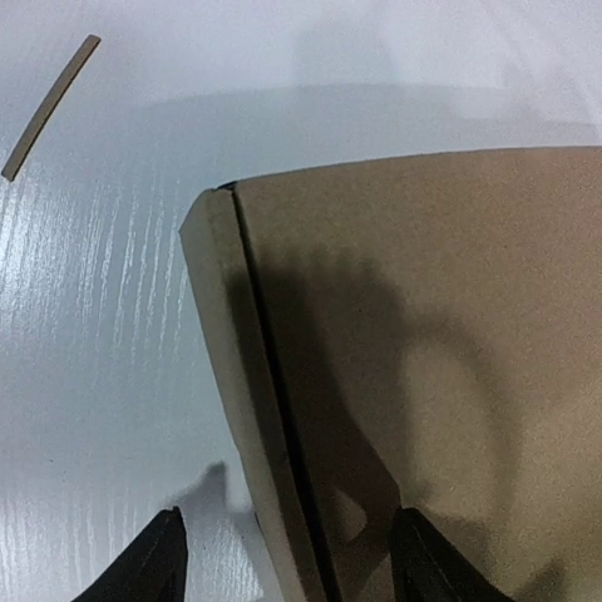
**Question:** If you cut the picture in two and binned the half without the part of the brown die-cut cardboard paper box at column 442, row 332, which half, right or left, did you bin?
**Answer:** Left

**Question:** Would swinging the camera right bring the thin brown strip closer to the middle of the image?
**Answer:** No

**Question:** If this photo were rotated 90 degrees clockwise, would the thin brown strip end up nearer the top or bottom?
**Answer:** Top

